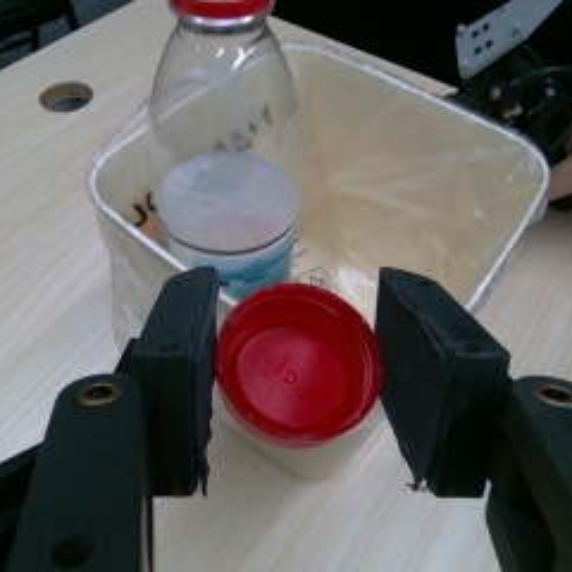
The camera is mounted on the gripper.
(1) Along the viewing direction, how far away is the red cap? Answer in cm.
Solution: It's 9.0 cm away.
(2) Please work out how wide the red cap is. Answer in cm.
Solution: Around 2.8 cm, I'd say.
